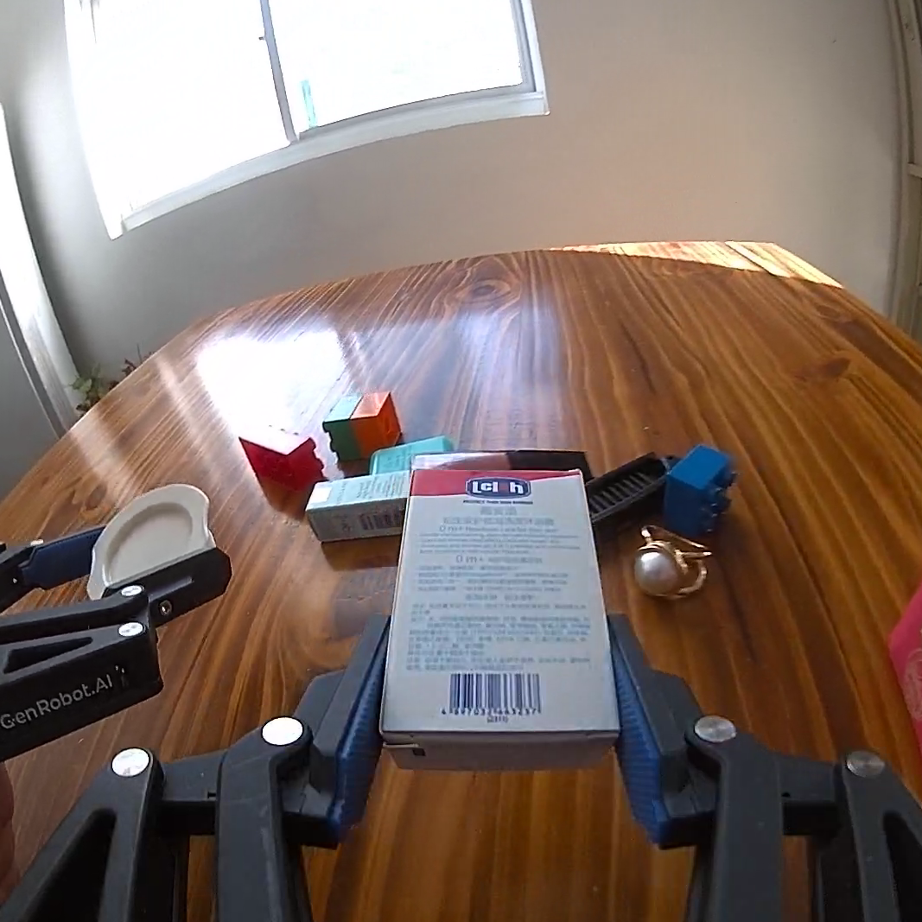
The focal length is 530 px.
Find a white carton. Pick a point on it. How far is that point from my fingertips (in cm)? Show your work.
Where the fingertips would meet: pixel (501, 640), depth ≈ 12.9 cm
White carton: pixel (497, 594), depth ≈ 11.2 cm
Forward = object depth - fingertip depth = 11.2 - 12.9 = -1.7 cm
Right of the fingertips ≈ -0.1 cm
Down from the fingertips ≈ -1.5 cm
Straight-line distance = sqrt(forward^2 + right^2 + down^2) = sqrt((-1.7)^2 + (-0.1)^2 + (-1.5)^2) = 2.3 cm
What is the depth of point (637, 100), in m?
0.95
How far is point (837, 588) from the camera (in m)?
0.20
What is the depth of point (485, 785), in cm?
16.5
